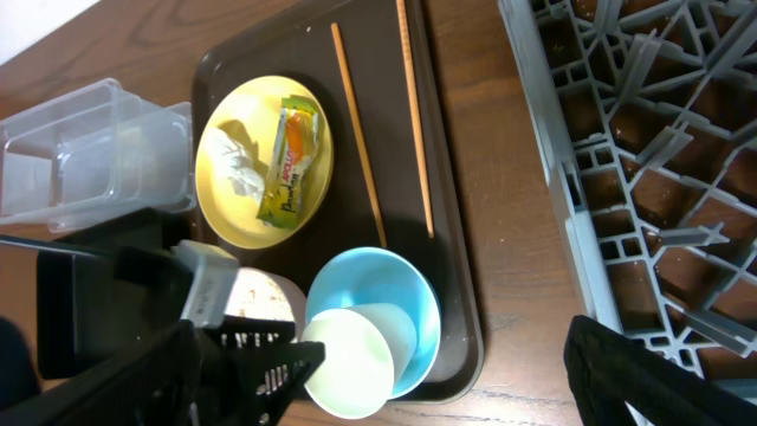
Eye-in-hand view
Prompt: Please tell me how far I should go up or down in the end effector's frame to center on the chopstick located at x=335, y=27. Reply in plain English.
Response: In the gripper frame, the vertical correction needed to align with the chopstick located at x=335, y=27 is 7.9 centimetres up.

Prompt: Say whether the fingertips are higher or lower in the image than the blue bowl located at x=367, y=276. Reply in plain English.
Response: The fingertips are lower in the image.

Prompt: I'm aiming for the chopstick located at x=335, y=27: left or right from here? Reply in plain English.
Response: To reach the chopstick located at x=335, y=27, the hand has to go left.

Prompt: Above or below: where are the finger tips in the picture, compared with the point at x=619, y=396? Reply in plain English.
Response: The finger tips appear above the point at x=619, y=396 in the picture.

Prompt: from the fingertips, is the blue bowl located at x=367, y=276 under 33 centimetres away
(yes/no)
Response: Yes.

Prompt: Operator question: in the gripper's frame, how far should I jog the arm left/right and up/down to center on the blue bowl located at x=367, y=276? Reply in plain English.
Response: The sideways and vertical offset from the gripper's axis to the blue bowl located at x=367, y=276 is 0.8 centimetres left and 11.7 centimetres down.

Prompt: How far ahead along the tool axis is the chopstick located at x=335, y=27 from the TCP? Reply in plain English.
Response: The chopstick located at x=335, y=27 lies ahead of the gripper tips, along the gripper axis, by 36.6 centimetres.

